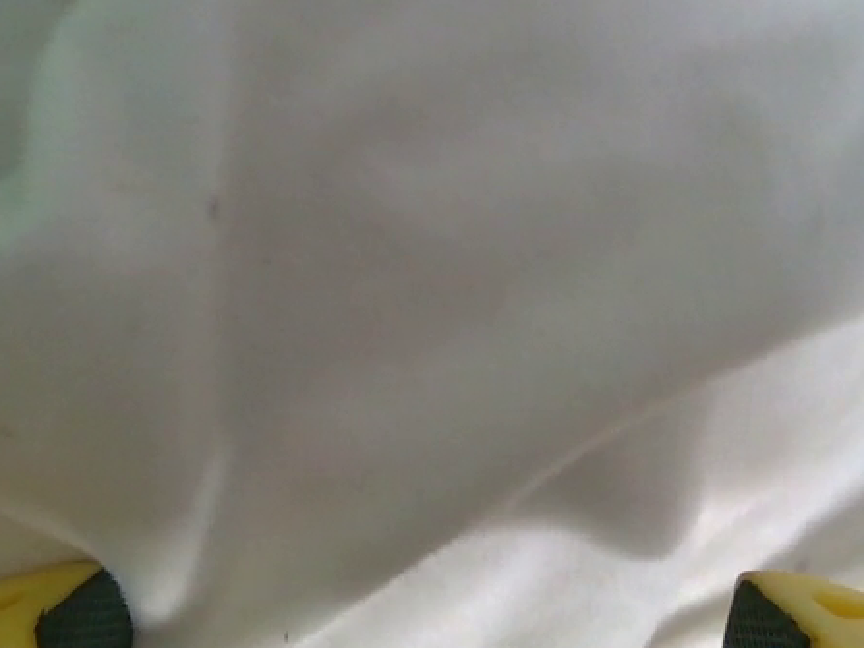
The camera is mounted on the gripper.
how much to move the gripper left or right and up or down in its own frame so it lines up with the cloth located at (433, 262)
Move the gripper 0.1 centimetres to the right and 4.0 centimetres up.

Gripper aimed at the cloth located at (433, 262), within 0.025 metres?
Nope.

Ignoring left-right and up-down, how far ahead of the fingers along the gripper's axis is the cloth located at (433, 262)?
1.4 centimetres or so.

